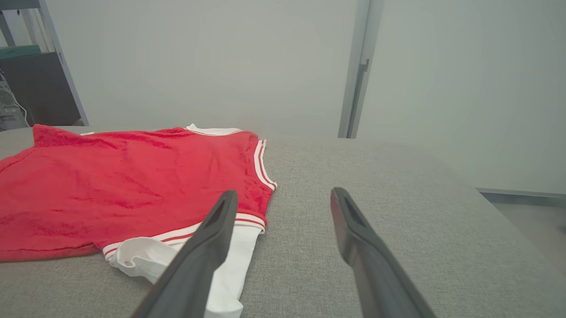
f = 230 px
The scene depth at the surface at (x=534, y=84) is 71.5 cm.
Of the surface at (x=274, y=120) and the surface at (x=146, y=153), the one nearer the lens is the surface at (x=146, y=153).
Measured from the camera, the farther of the garment at (x=121, y=185) and the surface at (x=429, y=96) is the surface at (x=429, y=96).
